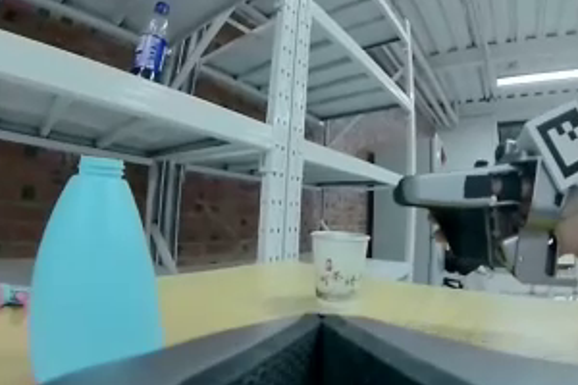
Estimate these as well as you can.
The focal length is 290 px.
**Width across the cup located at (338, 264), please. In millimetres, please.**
64 mm

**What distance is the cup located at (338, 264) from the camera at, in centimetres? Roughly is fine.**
34 cm

